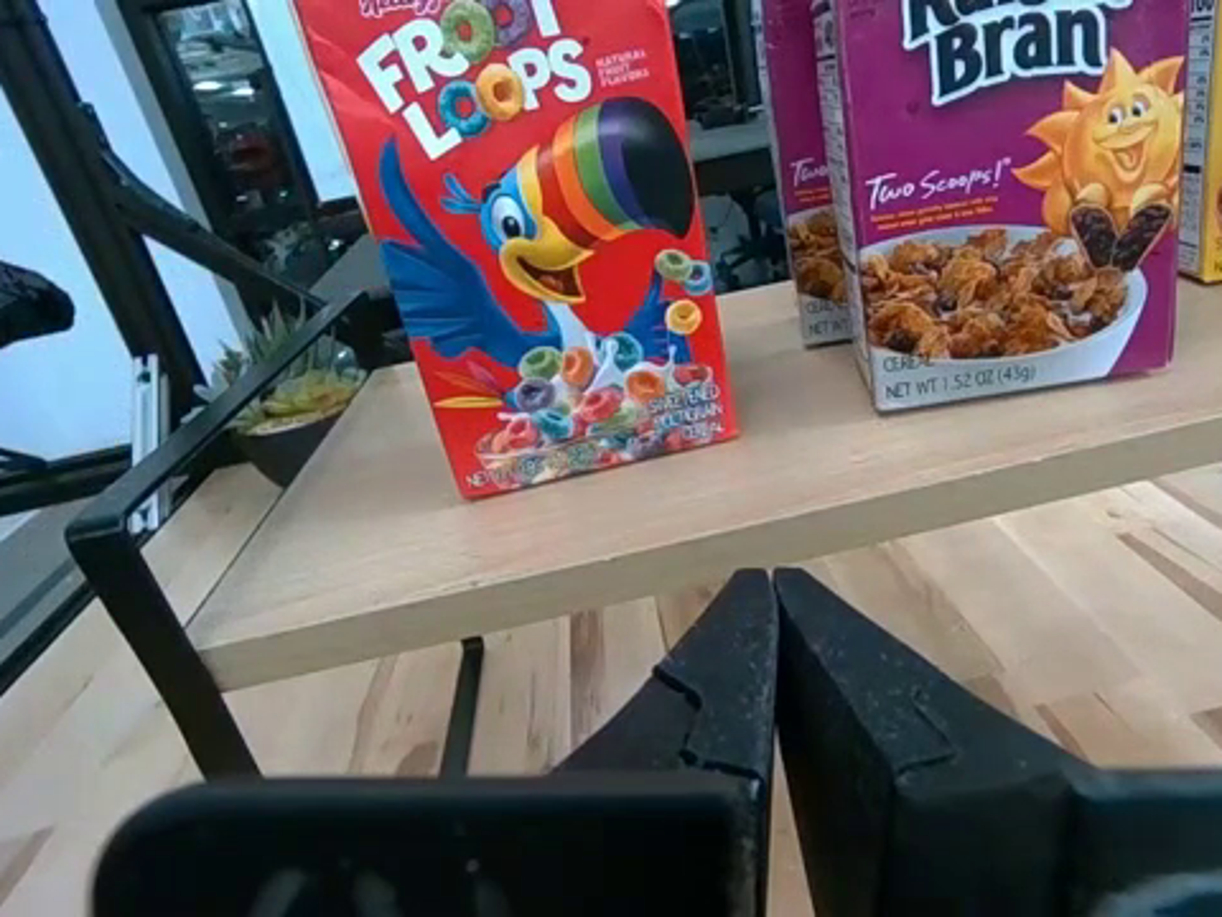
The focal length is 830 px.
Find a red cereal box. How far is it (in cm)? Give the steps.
Position in the image: (500, 98)
Endpoints: (383, 249), (690, 178)
Apparent size = √((690 - 383)² + (249 - 178)²) = 315 px
True size ≈ 7.1 cm
Distance from the camera = focal length · true size / apparent size = 830 · 7.1 / 315 = 18.7 cm
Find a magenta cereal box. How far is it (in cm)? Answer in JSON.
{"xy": [999, 100], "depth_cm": 17.9}
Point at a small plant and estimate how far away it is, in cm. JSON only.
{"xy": [314, 390], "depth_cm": 61.9}
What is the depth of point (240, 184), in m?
3.516
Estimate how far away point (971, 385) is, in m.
0.205
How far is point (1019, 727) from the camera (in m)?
0.065
